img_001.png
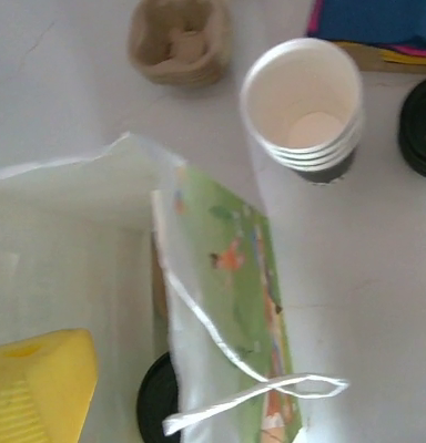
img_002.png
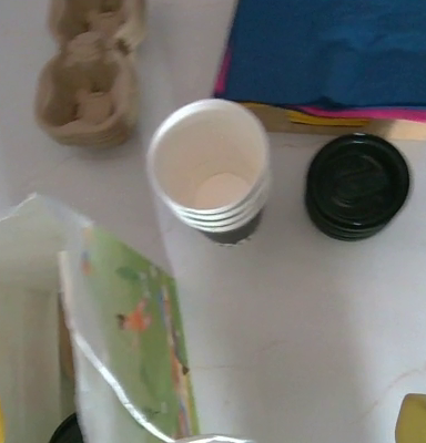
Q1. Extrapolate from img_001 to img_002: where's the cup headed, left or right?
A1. Left

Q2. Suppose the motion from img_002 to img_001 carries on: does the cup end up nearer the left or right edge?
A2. Right

